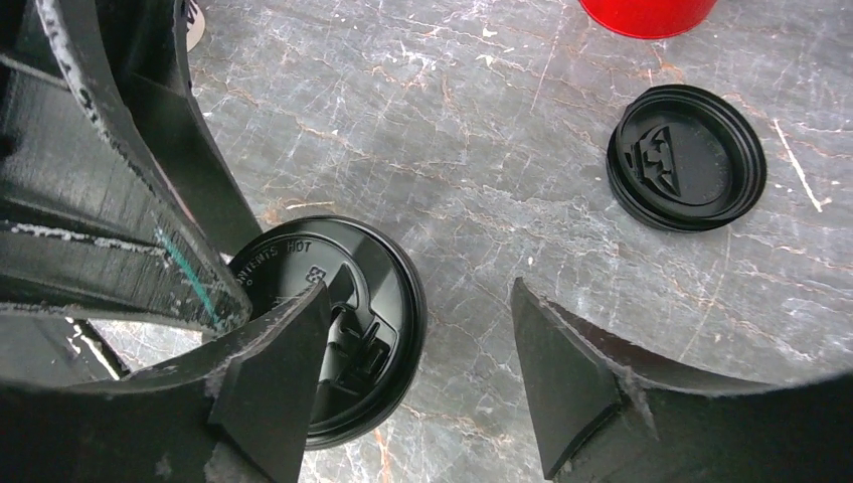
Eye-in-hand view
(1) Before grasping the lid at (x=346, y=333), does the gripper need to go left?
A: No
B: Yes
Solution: B
